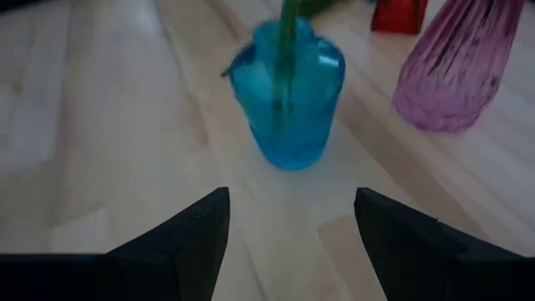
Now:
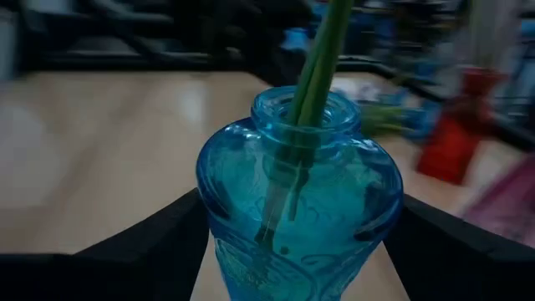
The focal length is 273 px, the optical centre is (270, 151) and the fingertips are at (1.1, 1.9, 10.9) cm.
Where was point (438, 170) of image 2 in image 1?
[393, 25]
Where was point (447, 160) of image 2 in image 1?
[401, 10]
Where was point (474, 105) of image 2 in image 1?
out of view
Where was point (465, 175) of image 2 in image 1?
[421, 23]
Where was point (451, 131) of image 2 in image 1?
out of view
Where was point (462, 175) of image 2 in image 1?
[417, 24]
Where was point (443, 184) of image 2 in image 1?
[400, 36]
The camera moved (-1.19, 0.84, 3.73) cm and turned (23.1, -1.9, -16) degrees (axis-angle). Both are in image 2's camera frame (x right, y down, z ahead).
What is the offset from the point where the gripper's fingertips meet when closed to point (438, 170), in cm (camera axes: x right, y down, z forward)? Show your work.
In image 1: (393, 25)
Lens distortion: small
Corrected for the turn = (393, 25) rotated by (-23.1, 1.9, 16) degrees = (409, 177)
Parallax in x = 409 - 438 = -29 px
Pixels from centre = 409 - 270 = 139 px
Depth = (focal length * move right - pixels from centre * move ahead) / parallax = (273 * (-1.19) - 139 * 3.73) / (-29) = (-324.87 - 518.47) / (-29) = -843.34 / (-29) = 29.1 cm
Right of the camera ~ 18.2 cm
Down from the camera ~ 2.1 cm
Offset = (right, down, depth) - fingertips = (18.2, 2.1, 29.1) - (1.1, 1.9, 10.9) = (17.1, 0.2, 18.2) cm
Between the fingers? no
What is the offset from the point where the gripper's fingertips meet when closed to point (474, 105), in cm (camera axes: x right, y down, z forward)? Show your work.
In image 1: out of view, so can't triangulate
Depth ~ 25.2 cm
Right of the camera ~ 19.1 cm
Down from the camera ~ -4.3 cm
Offset = (right, down, depth) - fingertips = (19.1, -4.3, 25.2) - (1.1, 1.9, 10.9) = (18.0, -6.2, 14.3) cm
Between the fingers? no
